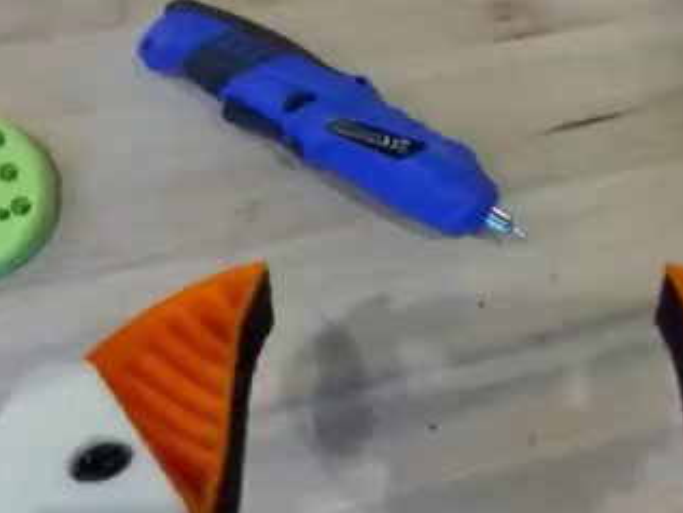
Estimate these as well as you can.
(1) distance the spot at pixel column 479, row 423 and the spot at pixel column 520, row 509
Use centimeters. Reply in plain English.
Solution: Around 5.0 centimetres, point to point.
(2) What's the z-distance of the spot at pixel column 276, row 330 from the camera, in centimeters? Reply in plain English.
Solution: Close to 43.0 centimetres.
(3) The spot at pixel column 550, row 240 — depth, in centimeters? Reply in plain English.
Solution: 43.5 centimetres, roughly.
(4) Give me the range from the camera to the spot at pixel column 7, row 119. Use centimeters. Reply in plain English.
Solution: I'd estimate 45.0 centimetres.
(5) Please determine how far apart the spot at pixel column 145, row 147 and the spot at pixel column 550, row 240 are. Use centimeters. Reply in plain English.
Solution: It's about 22.9 centimetres.
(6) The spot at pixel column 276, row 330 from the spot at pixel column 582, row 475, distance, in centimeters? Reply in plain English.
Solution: It comes to 18.2 centimetres.
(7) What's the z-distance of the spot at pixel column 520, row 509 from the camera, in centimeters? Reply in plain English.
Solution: The spot at pixel column 520, row 509 sits about 41.4 centimetres away.
